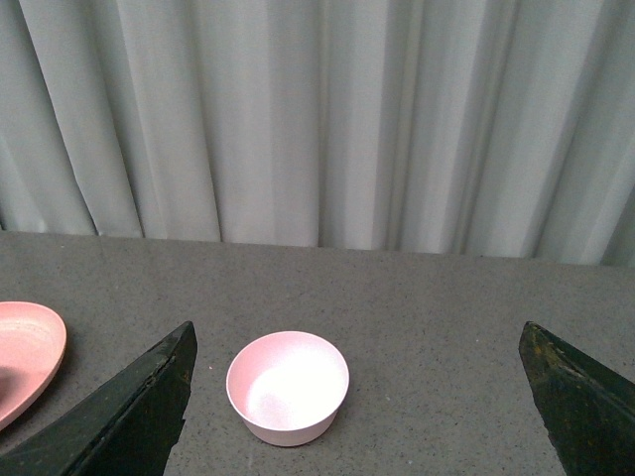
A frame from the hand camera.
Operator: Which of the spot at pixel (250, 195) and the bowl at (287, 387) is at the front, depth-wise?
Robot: the bowl at (287, 387)
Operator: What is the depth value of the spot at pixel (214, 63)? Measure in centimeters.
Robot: 56.1 centimeters
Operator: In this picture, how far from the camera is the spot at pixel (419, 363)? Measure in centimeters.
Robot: 46.8 centimeters
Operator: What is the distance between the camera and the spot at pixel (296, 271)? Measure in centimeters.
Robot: 63.4 centimeters
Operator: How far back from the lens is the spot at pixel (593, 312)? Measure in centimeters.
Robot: 55.0 centimeters
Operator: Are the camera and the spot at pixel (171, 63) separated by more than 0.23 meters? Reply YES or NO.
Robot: YES
